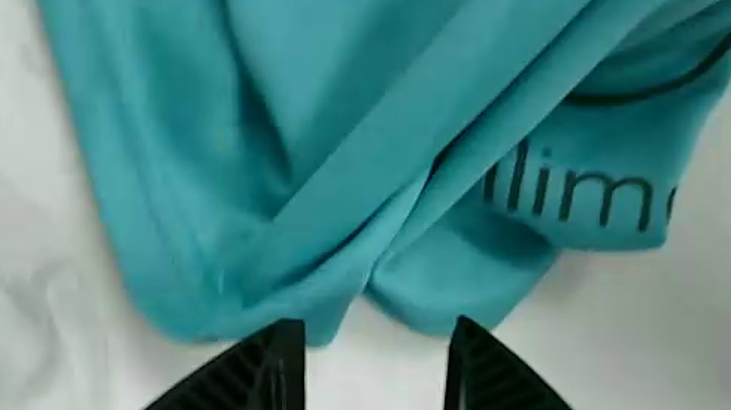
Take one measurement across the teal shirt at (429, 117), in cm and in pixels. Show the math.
Real span ~ 17.4 cm
Endpoints: (72, 117), (707, 117)
Span in pixels = 707 - 72 = 635 px
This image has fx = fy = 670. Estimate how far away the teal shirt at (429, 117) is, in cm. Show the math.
Distance = focal length * real span / span in pixels = 670 * 17.4 / 635 = 18.4 cm
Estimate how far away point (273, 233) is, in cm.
18.4
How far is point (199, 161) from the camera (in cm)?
19.3
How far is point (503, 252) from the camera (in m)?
0.19
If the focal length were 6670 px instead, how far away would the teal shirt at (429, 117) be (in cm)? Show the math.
Distance = focal length * real span / span in pixels = 6670 * 17.4 / 635 = 182.8 cm
